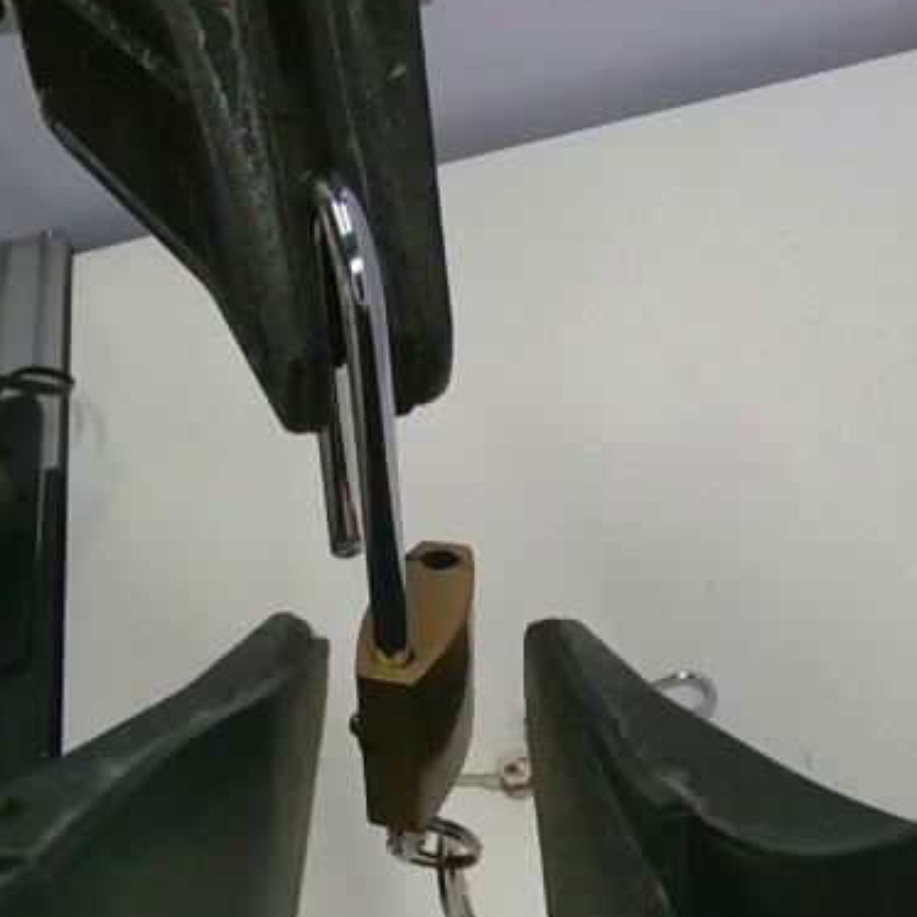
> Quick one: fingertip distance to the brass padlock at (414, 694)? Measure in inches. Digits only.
1.4
